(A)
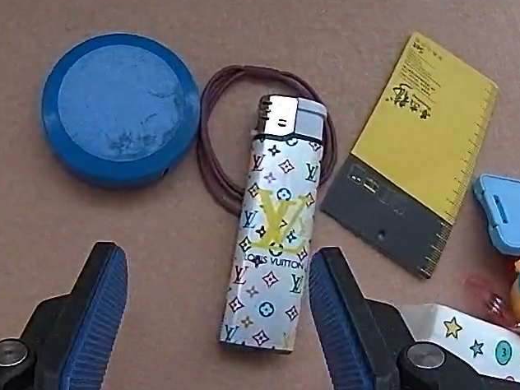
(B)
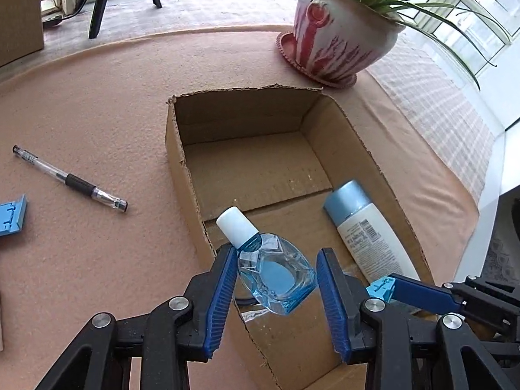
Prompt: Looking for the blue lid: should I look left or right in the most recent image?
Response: right

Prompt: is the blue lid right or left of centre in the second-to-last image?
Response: left

